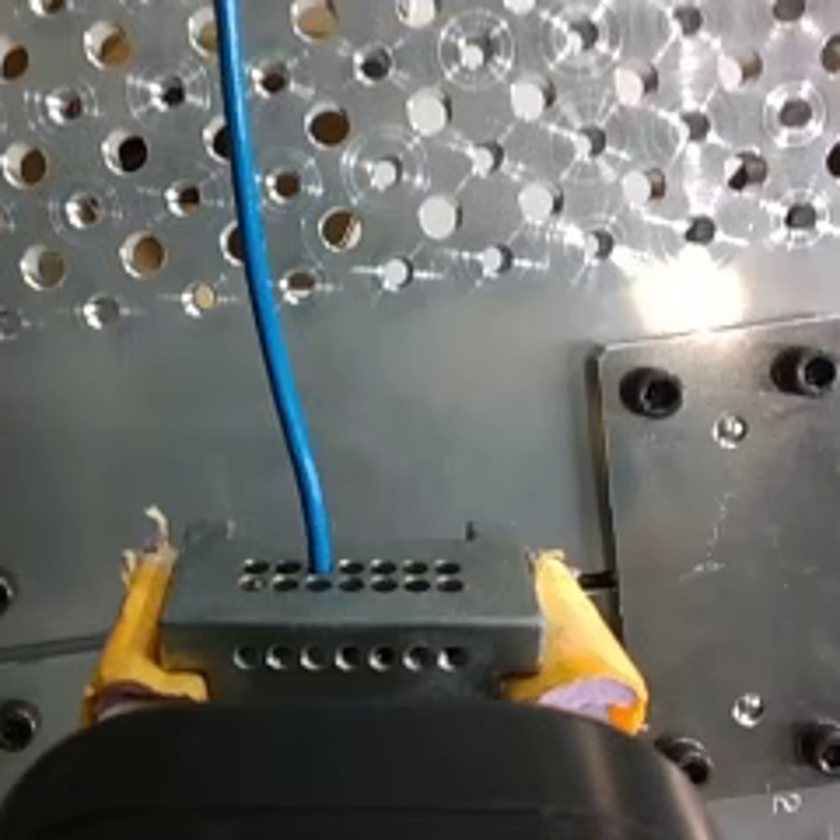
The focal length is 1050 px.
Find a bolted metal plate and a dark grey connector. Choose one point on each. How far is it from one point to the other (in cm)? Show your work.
Bolted metal plate: pixel (722, 526), depth ≈ 21.7 cm
Dark grey connector: pixel (351, 582), depth ≈ 11.7 cm
Offset in the image plane ≈ 7.8 cm
Depth offset = 21.7 − 11.7 = 10.0 cm
Distance = √(offset in the image plane² + depth offset²) = √(7.8² + 10.0²) = 12.7 cm
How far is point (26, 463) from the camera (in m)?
0.218
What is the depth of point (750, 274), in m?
0.213
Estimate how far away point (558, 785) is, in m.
0.075
